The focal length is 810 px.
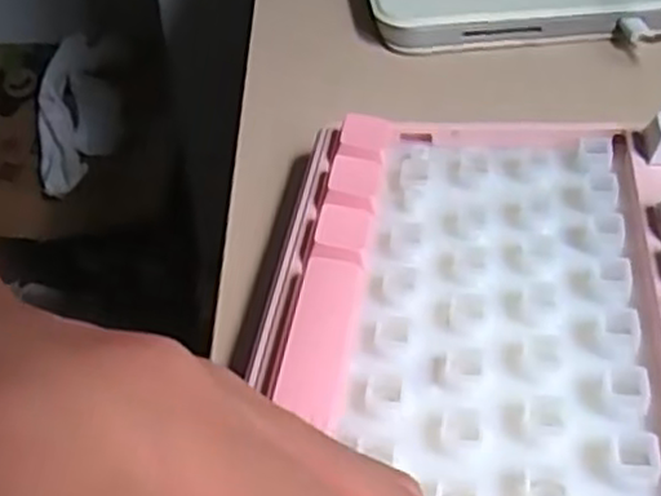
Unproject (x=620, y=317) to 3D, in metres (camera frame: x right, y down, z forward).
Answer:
(0.075, 0.018, 0.207)

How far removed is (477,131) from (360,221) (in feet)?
0.207

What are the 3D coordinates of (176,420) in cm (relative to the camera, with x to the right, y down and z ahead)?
(-2.1, 2.4, 11.4)

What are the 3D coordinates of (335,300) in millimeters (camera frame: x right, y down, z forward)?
(1, 14, 221)

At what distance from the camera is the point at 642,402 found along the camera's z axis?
7.33 inches

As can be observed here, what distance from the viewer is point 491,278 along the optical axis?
8.95 inches

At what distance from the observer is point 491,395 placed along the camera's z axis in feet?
0.649

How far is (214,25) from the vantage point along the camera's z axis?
1.134 m

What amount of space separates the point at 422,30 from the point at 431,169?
106mm

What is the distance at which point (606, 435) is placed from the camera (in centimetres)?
18.6

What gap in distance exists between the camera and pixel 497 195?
0.252 meters

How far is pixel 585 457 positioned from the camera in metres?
0.183

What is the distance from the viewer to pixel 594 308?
0.697 ft

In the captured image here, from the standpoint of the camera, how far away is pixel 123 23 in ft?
4.671
